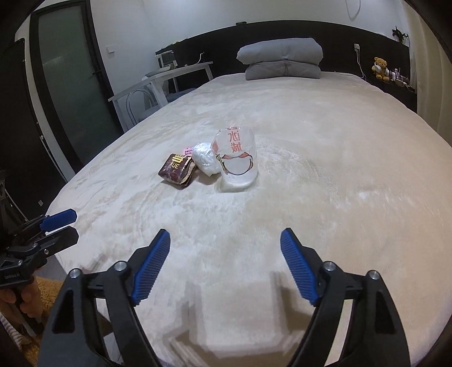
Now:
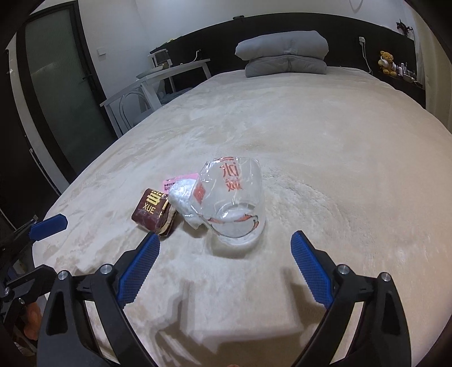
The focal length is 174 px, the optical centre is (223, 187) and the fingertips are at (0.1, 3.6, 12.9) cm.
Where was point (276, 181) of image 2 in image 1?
[266, 150]
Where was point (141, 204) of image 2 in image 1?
[167, 163]
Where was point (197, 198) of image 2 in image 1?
[213, 150]
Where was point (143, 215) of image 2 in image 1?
[169, 170]
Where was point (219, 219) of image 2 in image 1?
[229, 155]
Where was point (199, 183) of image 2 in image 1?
[214, 141]
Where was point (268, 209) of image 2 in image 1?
[260, 165]
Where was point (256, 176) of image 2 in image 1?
[252, 139]
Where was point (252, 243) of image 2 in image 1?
[249, 184]
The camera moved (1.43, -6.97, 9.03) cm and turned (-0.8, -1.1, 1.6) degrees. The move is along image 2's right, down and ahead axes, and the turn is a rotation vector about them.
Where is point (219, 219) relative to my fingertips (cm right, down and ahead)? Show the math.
Same point in image 1: (229, 155)
Lens distortion: small
Corrected for the turn = (229, 155) rotated by (0.8, 1.1, -1.6) degrees = (231, 152)
Parallax in y = 152 - 219 = -67 px
Pixels from centre = 152 - 187 = -35 px
Depth = (focal length * move down - pixels from centre * move ahead) / parallax = (174 * (-6.97) - (-35) * 9.03) / (-67) = (-1212.78 - (-316.05)) / (-67) = -896.73 / (-67) = 13.4 cm
Right of the camera = (x - centre x) * depth / focal length = (219 - 223) * 13.4 / 174 = -0.3 cm
Down from the camera = (y - centre y) * depth / focal length = (219 - 187) * 13.4 / 174 = 2.5 cm
From the fingertips = (right, down, depth) - fingertips = (-0.3, 2.5, 13.4) - (0.1, 3.6, 12.9) = (-0.4, -1.1, 0.5) cm
Is that point where the fingertips would close? maybe
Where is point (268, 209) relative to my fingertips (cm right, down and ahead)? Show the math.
Same point in image 1: (260, 165)
Lens distortion: small
Corrected for the turn = (260, 165) rotated by (0.8, 1.1, -1.6) degrees = (263, 161)
Parallax in y = 161 - 209 = -48 px
Pixels from centre = 161 - 187 = -26 px
Depth = (focal length * move down - pixels from centre * move ahead) / parallax = (174 * (-6.97) - (-26) * 9.03) / (-48) = (-1212.78 - (-234.78)) / (-48) = -978 / (-48) = 20.4 cm
Right of the camera ≈ 5.4 cm
Down from the camera ≈ 2.7 cm
From the fingertips = (right, down, depth) - fingertips = (5.4, 2.7, 20.4) - (0.1, 3.6, 12.9) = (5.3, -0.9, 7.5) cm
Is that point where the fingertips would close? no
